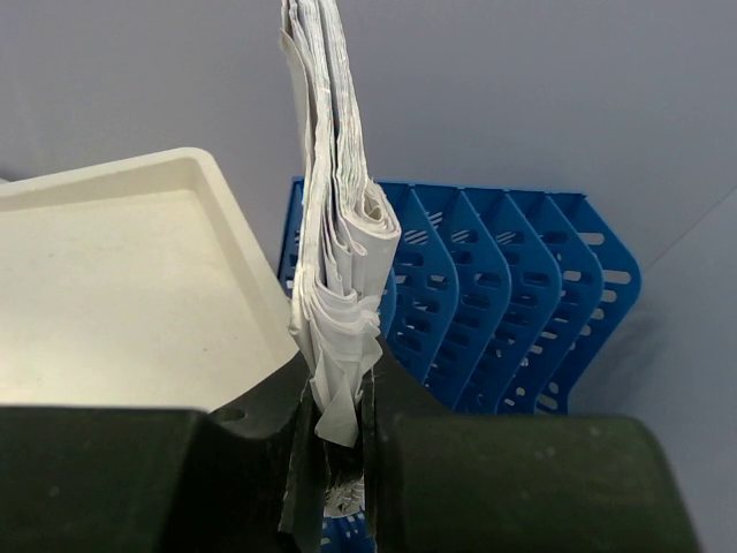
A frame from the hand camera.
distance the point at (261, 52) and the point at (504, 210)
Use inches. 12.1
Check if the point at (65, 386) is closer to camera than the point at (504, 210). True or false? True.
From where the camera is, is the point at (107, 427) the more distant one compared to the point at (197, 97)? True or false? False.
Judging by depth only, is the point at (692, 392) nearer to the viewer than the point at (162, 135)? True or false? True.
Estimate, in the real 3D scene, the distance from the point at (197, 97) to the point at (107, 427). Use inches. 22.8
